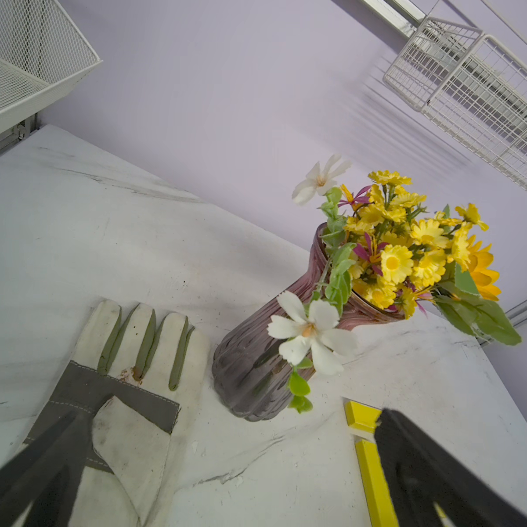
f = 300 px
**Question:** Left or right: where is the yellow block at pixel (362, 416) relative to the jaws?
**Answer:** right

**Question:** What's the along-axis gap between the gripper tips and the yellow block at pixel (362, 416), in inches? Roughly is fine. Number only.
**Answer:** 9

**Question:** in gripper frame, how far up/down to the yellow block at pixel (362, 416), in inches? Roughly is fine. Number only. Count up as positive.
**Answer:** -11

